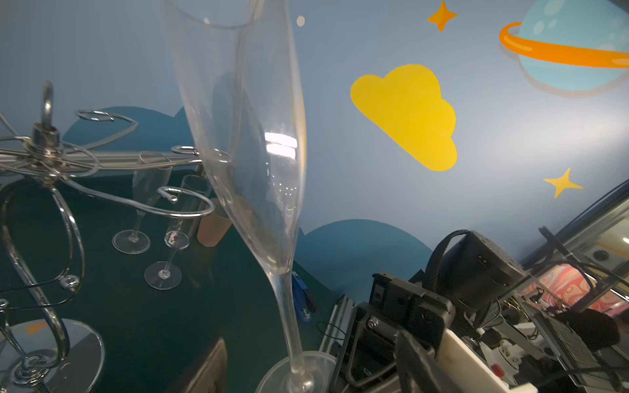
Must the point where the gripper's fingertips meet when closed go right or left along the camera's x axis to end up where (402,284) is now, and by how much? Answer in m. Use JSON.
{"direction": "right", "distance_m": 0.082}

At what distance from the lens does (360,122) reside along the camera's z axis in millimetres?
676

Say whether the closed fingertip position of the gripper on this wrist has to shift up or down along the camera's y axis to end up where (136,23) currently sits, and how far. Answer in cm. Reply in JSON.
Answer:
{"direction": "up", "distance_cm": 42.5}

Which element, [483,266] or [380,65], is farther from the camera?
[380,65]

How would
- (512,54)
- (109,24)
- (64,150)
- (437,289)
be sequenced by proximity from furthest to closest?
1. (512,54)
2. (109,24)
3. (437,289)
4. (64,150)

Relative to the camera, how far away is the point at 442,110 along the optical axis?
1.977 ft

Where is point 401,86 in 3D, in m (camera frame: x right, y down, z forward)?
(0.261, -0.349, 0.619)

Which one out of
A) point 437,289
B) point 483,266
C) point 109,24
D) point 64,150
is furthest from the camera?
point 109,24

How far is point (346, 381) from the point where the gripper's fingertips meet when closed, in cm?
7.3

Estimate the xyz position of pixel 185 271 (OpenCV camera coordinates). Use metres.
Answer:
(-0.294, 0.116, 0.523)

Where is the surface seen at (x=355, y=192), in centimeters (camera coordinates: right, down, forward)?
(15.5, -8.1, 73.6)

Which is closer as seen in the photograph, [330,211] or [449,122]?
[449,122]

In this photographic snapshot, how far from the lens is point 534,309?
1.917 ft

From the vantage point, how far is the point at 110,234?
0.478 metres

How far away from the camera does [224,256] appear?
626 mm

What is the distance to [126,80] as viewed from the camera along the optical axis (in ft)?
1.636

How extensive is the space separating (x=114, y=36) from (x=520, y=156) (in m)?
0.964

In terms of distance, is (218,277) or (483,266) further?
(218,277)

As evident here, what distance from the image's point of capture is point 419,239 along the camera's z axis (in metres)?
0.706

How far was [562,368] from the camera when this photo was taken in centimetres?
51.1

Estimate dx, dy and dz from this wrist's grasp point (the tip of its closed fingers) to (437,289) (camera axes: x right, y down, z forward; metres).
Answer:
(0.140, 0.020, 0.143)

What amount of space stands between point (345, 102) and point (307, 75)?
14.6 cm

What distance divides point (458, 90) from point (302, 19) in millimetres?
488

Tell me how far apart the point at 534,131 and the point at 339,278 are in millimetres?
680

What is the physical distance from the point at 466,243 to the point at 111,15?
680 millimetres

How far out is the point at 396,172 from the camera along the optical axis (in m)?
0.679

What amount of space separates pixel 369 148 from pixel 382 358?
2.021 ft
